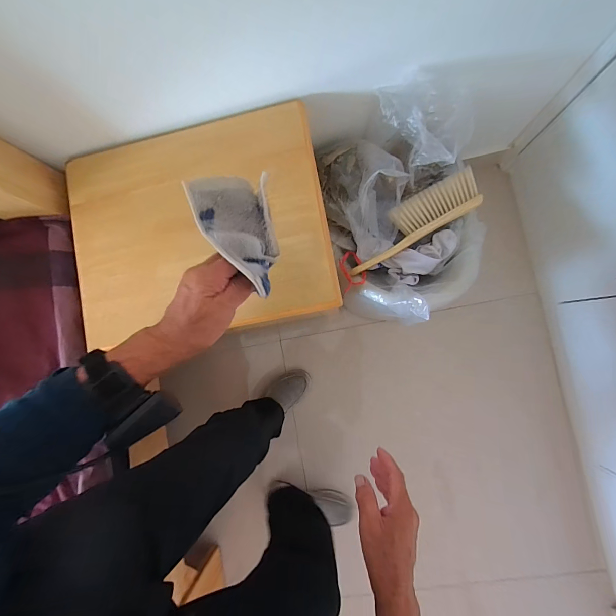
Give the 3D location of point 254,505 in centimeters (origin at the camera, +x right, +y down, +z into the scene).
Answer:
(-20.5, 75.5, 124.3)

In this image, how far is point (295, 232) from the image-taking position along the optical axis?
566 mm

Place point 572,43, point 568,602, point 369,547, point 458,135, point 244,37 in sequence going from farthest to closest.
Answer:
point 568,602 → point 244,37 → point 572,43 → point 458,135 → point 369,547

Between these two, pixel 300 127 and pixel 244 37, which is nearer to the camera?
pixel 300 127

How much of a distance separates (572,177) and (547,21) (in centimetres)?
33.5

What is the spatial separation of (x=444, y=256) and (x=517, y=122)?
473 mm

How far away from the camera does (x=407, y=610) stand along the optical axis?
34.4 centimetres

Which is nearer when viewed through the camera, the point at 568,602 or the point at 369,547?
the point at 369,547

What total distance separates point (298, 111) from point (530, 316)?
926 millimetres

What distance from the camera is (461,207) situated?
70.4cm

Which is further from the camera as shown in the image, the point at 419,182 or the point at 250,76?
the point at 250,76

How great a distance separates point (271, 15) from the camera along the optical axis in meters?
0.813

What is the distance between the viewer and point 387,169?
609 millimetres

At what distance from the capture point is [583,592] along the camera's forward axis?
975 mm

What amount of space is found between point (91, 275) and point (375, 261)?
572mm

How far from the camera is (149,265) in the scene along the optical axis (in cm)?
61.1

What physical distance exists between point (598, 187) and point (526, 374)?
60.7 cm

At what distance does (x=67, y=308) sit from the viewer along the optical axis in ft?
2.058

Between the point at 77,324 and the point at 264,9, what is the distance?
85.3 cm

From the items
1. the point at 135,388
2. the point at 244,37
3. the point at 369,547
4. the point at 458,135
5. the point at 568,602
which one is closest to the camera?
the point at 135,388

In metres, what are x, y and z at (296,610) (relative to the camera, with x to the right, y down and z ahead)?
(-0.019, 0.500, 0.538)

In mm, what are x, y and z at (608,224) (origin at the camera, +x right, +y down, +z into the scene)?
(664, -184, 720)

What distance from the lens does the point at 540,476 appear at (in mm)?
1082
